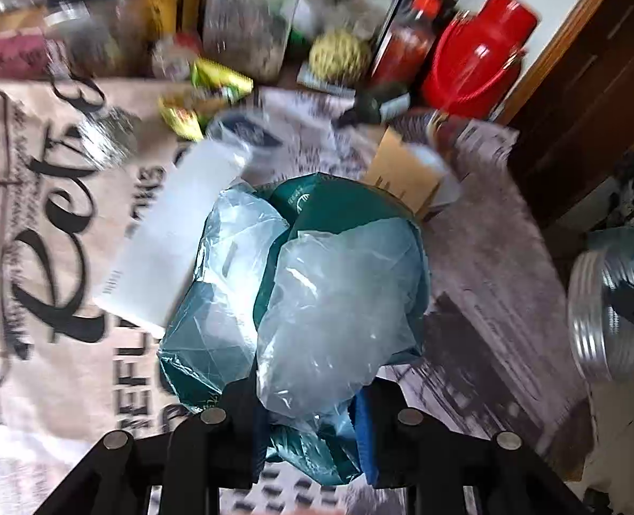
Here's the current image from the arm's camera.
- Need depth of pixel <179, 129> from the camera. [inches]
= 10
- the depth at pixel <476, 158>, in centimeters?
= 36
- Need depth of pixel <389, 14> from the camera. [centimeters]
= 34
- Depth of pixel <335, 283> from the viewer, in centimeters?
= 8
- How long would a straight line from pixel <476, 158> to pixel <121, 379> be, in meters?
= 0.42
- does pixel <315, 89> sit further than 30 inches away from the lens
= No
